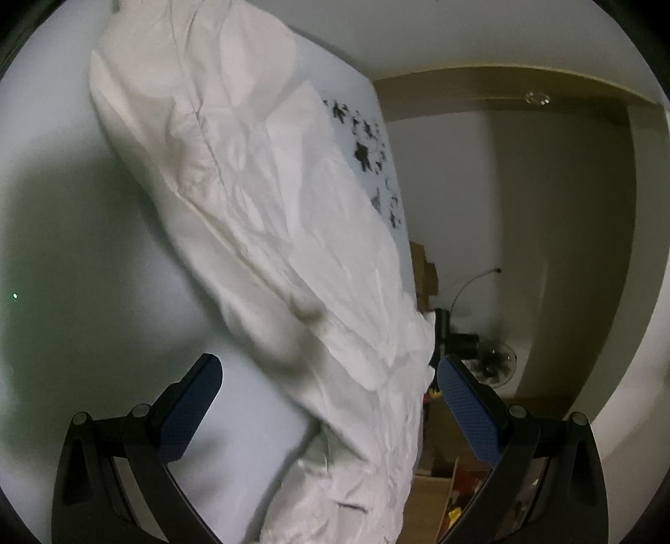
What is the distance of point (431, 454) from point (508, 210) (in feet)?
6.752

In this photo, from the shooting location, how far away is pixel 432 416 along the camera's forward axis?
232.5 cm

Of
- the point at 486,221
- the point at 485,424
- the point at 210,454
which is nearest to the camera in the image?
the point at 485,424

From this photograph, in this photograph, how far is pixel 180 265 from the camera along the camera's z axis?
118mm

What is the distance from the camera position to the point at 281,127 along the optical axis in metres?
0.172

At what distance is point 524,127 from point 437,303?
5.225ft

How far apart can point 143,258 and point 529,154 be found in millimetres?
2075

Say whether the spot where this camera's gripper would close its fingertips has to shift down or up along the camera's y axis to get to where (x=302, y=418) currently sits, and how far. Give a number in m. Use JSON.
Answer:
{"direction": "down", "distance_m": 0.091}

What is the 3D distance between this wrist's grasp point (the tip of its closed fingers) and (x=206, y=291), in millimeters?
74

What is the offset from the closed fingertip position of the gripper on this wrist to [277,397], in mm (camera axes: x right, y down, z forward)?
(-40, 57, 56)

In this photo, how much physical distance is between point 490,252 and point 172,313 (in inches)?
80.62

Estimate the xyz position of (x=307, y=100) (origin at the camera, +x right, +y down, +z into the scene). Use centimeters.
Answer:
(-2.1, -17.3, 20.6)

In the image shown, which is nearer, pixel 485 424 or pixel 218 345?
pixel 485 424

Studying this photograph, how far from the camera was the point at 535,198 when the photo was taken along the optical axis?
53.43 inches

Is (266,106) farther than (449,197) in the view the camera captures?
No

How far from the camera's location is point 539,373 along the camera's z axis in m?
1.826

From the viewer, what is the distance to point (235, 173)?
0.135 m

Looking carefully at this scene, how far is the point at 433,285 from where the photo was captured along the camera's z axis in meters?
1.717

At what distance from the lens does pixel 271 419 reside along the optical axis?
0.579 feet

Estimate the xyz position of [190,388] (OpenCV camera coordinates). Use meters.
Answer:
(-0.052, 0.040, 0.080)

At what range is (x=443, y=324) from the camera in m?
1.823

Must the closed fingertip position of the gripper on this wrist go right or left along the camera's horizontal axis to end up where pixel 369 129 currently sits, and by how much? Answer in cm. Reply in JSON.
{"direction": "right", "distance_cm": 7.2}

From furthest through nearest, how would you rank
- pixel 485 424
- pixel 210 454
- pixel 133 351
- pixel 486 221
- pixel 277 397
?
pixel 486 221 > pixel 277 397 > pixel 210 454 > pixel 133 351 > pixel 485 424

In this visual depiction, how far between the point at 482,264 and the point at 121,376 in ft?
6.907

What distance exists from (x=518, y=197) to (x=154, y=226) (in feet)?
6.664

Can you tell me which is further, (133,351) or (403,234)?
(403,234)

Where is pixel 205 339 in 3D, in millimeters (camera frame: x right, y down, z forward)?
(-69, 33, 131)
